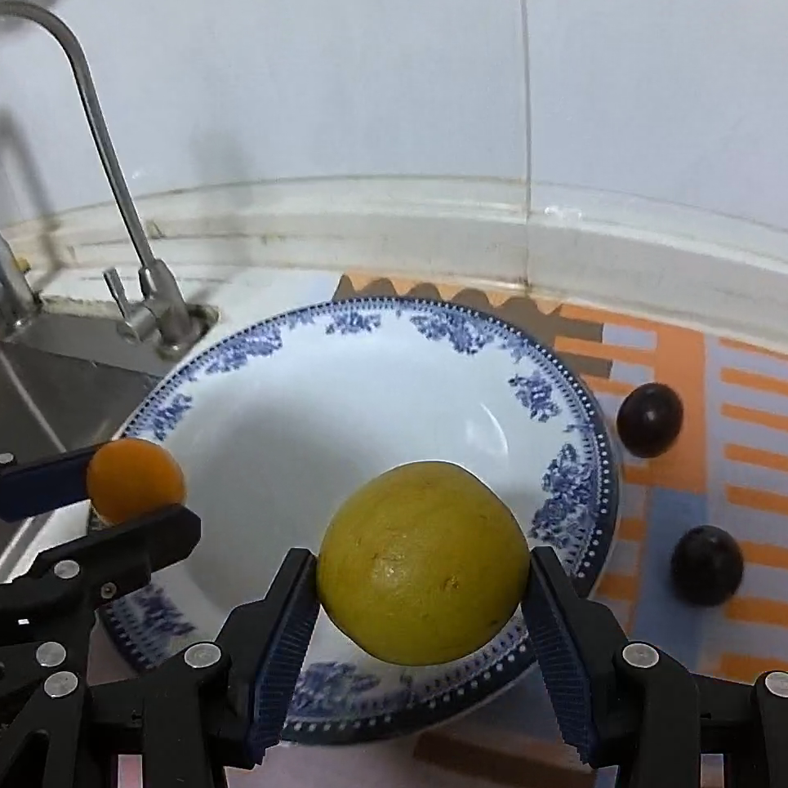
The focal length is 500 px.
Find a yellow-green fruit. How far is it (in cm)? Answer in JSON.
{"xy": [423, 559], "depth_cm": 9.7}
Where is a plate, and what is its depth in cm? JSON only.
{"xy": [323, 397], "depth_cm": 23.1}
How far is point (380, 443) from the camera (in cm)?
20.8
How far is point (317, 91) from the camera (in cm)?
25.1
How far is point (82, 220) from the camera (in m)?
0.40
